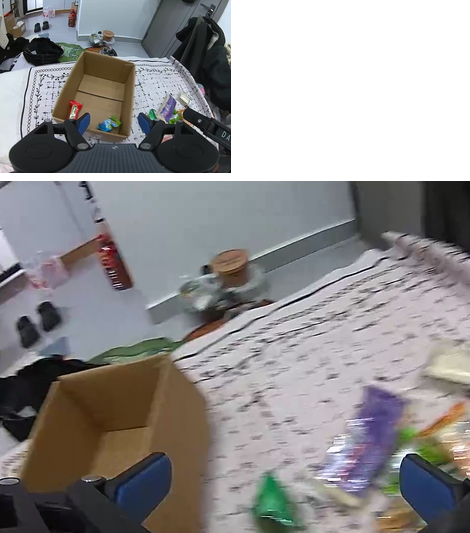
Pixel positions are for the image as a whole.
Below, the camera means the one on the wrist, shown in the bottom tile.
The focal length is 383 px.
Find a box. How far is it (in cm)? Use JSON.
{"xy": [177, 417], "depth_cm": 31.9}
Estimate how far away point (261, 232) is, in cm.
142.0
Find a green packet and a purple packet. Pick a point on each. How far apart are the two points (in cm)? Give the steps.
Green packet: at (276, 514), depth ≈ 26.8 cm
Purple packet: at (368, 437), depth ≈ 30.6 cm
Gap in the image plane ≈ 9.1 cm
Depth gap = 30.6 - 26.8 = 3.8 cm
Straight-line distance = √(gap in the image plane² + depth gap²) = √(9.1² + 3.8²) = 9.9 cm
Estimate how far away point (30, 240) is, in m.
1.991
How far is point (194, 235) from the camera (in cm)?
131.9
